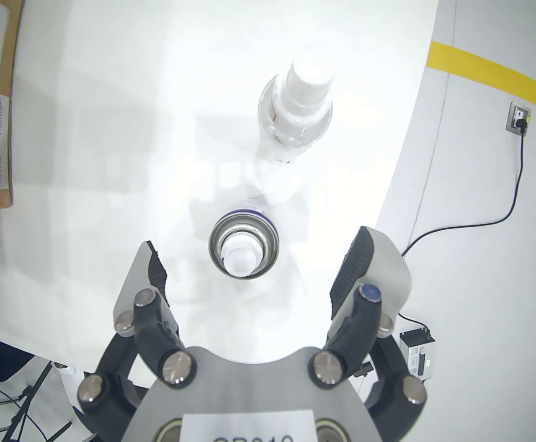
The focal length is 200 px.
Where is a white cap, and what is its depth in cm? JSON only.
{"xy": [240, 249], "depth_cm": 11.0}
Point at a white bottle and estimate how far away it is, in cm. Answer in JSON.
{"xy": [295, 111], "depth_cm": 8.1}
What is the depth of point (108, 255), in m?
0.229
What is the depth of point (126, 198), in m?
0.213
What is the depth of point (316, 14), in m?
0.167
